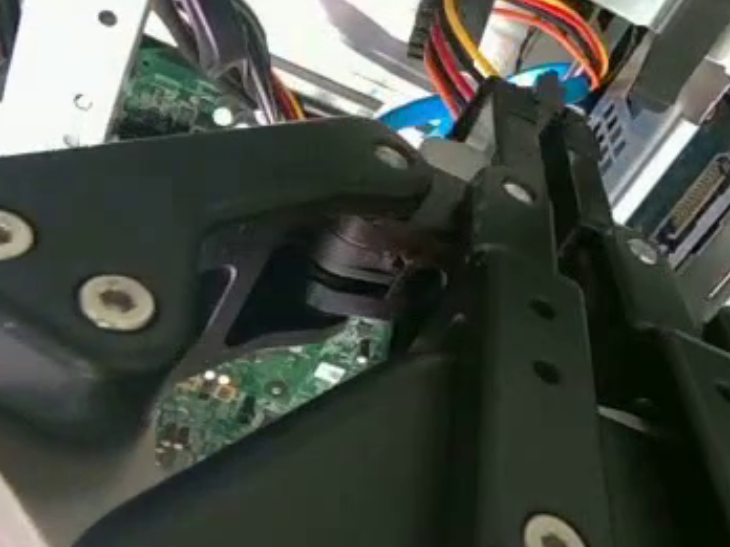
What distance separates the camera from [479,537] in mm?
63

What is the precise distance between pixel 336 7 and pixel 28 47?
17.8cm

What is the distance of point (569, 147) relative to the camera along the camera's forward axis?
0.141 meters

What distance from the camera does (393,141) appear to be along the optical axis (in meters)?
0.114

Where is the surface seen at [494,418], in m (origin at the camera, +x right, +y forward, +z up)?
(0.011, 0.073, -0.012)

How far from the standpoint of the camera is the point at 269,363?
430 millimetres

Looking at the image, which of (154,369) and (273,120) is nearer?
(154,369)

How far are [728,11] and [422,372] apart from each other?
99 millimetres

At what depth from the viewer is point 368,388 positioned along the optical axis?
0.081 meters

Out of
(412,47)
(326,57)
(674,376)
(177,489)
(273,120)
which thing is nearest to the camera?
(177,489)

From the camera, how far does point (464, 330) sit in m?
0.088

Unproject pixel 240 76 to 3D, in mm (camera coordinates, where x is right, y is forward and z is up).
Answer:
(-39, 262, 62)

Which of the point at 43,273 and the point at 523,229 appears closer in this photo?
the point at 43,273

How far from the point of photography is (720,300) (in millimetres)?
205

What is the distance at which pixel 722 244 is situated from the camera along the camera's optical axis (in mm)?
193

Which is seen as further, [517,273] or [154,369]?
[517,273]

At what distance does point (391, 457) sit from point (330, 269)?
3.8cm

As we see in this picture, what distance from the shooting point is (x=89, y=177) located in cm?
8.5

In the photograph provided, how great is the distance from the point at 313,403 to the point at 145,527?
0.020 meters

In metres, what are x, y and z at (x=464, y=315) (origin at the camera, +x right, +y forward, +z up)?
(0.011, 0.090, -0.004)

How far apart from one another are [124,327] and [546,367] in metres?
0.039

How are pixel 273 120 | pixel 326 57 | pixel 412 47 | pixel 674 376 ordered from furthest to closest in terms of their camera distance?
pixel 326 57 → pixel 412 47 → pixel 273 120 → pixel 674 376

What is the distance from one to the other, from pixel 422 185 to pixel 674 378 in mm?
40
